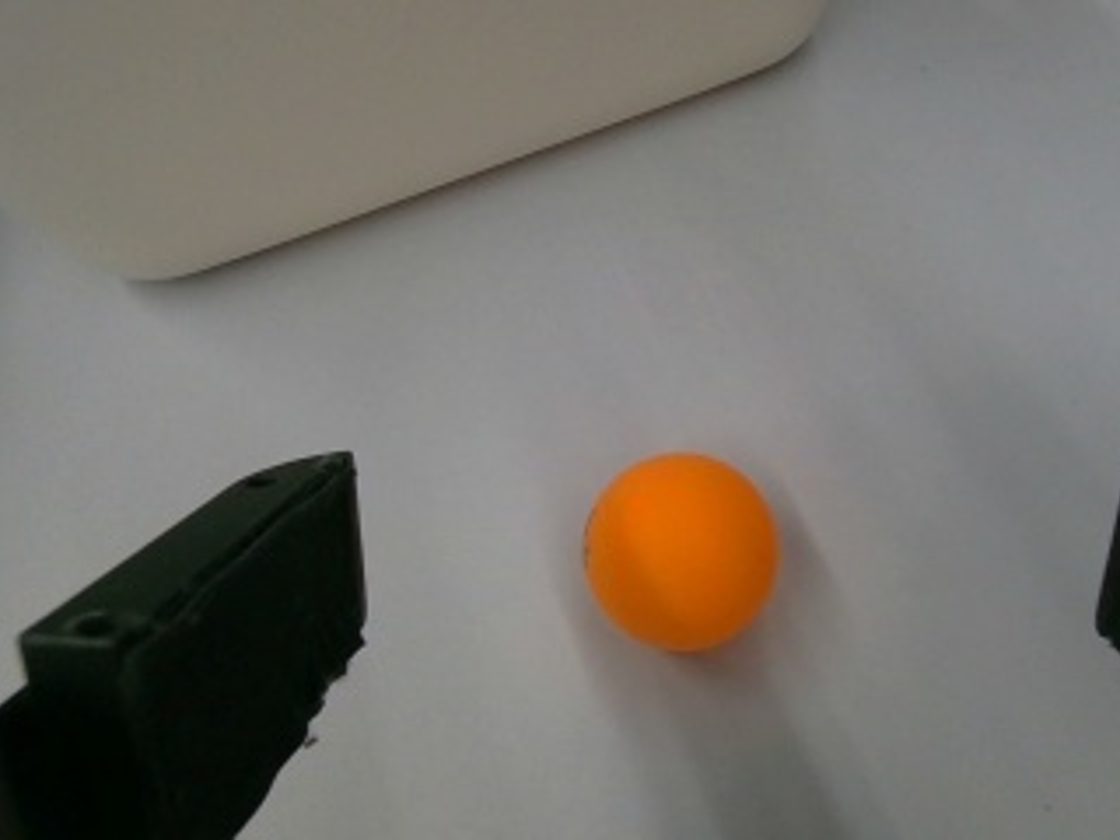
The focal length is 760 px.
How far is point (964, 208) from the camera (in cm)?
21.7
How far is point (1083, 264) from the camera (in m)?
0.206
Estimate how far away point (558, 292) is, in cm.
21.4
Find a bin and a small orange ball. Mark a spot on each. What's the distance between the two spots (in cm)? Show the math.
Bin: at (348, 106), depth ≈ 18.8 cm
Small orange ball: at (677, 547), depth ≈ 14.2 cm
Offset across the image ≈ 13.0 cm
Depth offset = 18.8 - 14.2 = 4.6 cm
Total distance = √(offset across the image² + depth offset²) = √(13.0² + 4.6²) = 13.8 cm
